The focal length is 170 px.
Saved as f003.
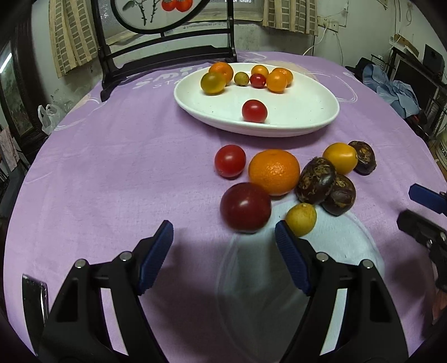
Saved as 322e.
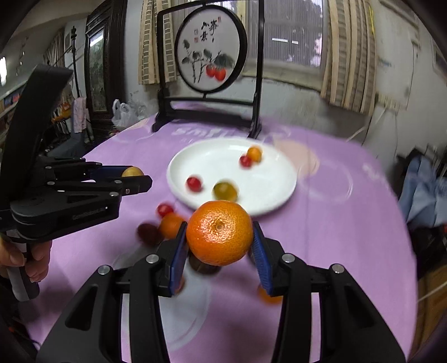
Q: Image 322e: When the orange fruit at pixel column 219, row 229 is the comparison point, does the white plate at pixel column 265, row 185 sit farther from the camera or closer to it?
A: farther
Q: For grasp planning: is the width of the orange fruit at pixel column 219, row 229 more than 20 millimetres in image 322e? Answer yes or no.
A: yes
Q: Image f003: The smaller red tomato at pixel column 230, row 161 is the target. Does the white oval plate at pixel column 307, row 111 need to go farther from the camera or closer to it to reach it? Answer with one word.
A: closer
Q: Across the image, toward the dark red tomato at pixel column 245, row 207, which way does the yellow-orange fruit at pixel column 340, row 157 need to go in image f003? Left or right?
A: left
